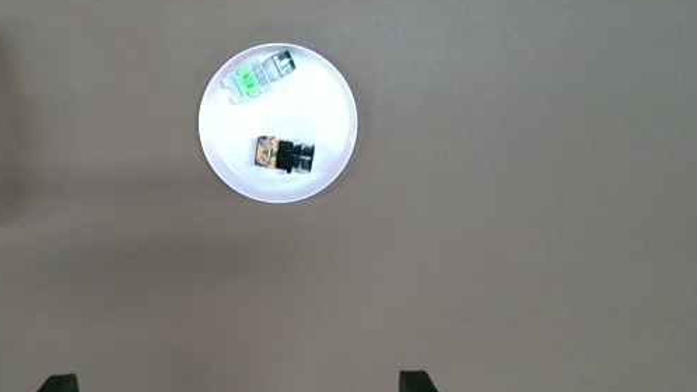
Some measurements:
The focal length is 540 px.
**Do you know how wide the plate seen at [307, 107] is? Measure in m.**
Approx. 0.185 m

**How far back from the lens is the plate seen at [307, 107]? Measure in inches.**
Approx. 25.2 in

